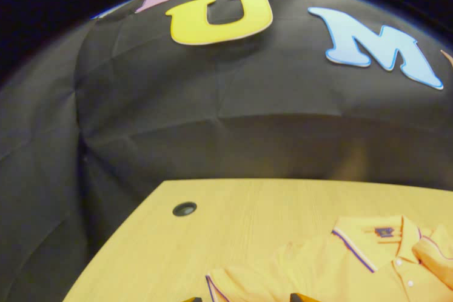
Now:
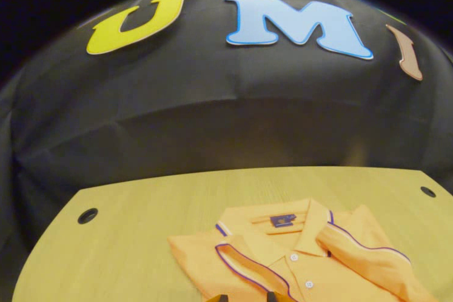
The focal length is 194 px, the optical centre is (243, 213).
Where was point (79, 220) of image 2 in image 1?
[174, 212]
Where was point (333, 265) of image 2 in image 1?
[423, 270]
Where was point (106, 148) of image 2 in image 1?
[201, 144]
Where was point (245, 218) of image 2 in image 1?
[358, 227]
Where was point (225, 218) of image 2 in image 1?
[341, 225]
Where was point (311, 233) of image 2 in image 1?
[408, 244]
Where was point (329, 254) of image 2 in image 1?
[420, 261]
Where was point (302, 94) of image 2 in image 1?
[391, 118]
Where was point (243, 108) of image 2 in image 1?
[345, 124]
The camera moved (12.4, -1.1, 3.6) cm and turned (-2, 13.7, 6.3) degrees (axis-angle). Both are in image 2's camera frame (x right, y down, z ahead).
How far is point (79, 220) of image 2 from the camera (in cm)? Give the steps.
Same point in image 1: (174, 212)
Lens distortion: too large to triangulate
Depth: about 32.8 cm
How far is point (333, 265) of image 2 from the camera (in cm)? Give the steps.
Same point in image 1: (423, 270)
Lens distortion: too large to triangulate
Depth: about 22.4 cm
